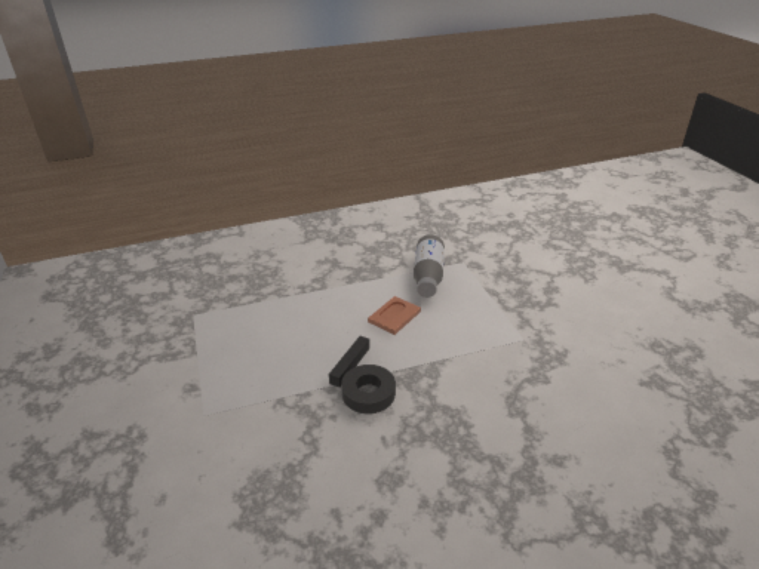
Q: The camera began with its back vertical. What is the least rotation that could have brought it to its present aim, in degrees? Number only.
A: 36
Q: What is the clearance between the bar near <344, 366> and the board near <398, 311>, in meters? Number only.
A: 0.044
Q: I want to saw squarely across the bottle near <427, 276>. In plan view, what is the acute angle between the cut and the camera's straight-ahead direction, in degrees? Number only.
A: 83
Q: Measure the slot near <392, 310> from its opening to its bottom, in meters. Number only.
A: 0.005
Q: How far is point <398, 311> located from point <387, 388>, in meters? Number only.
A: 0.176
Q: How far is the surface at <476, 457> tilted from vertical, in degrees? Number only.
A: 90
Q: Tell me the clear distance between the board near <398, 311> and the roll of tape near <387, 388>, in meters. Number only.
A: 0.086
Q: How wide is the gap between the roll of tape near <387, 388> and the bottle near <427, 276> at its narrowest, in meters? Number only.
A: 0.173
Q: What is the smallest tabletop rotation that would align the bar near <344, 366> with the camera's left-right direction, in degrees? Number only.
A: 63
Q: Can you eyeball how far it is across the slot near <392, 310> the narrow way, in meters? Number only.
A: 0.025
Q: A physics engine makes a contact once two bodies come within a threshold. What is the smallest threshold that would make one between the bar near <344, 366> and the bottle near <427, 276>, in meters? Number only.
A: 0.130
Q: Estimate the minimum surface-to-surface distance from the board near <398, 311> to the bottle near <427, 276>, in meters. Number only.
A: 0.020
